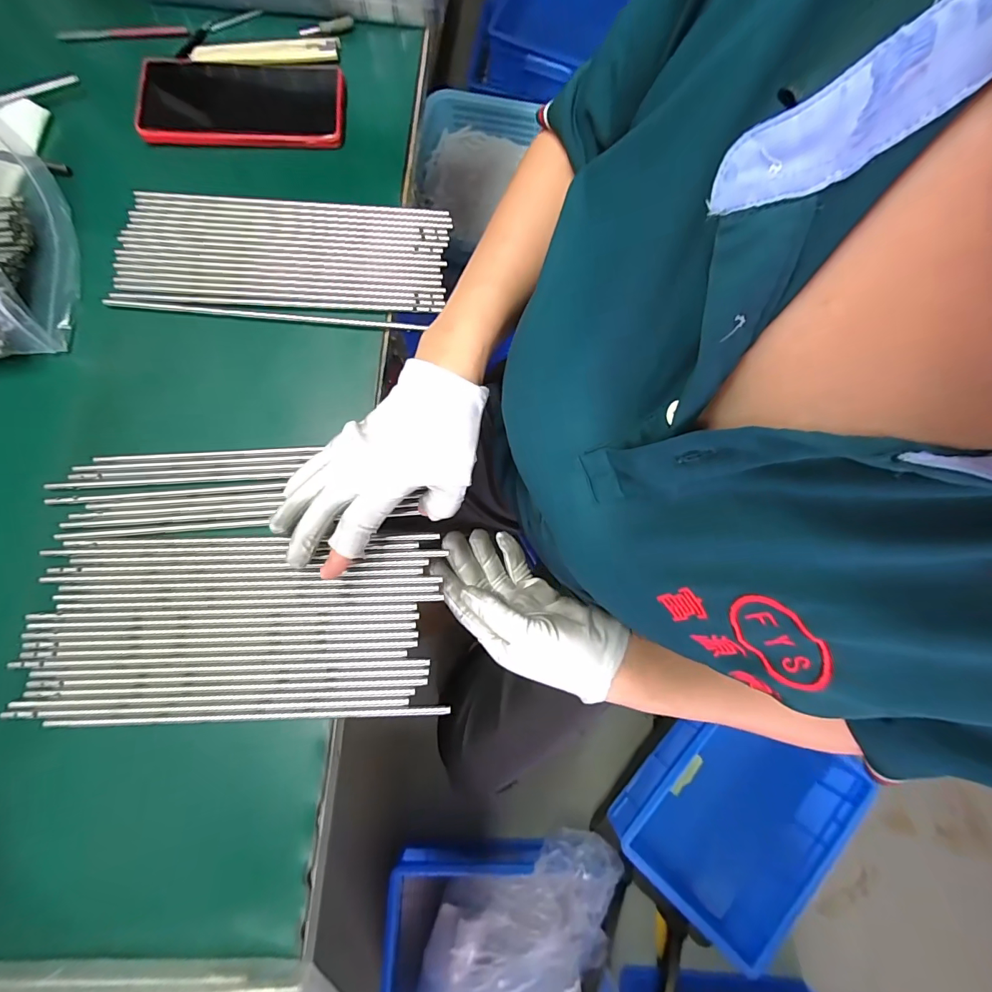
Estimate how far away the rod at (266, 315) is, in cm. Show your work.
Edges: (108, 306), (431, 323)
Actual size: about 24.9 cm
Apparent size = sqrt((431 - 108)^2 + (323 - 306)^2) = 323 px
Focal length: about 440 px
Distance = focal length * actual size / apparent size = 440 * 24.9 / 323 = 33.9 cm
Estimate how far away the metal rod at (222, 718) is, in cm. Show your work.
Edges: (42, 723), (450, 713)
Actual size: about 26.3 cm
Apparent size = sqrt((450 - 42)^2 + (723 - 713)^2) = 408 px
Distance = focal length * actual size / apparent size = 440 * 26.3 / 408 = 28.4 cm
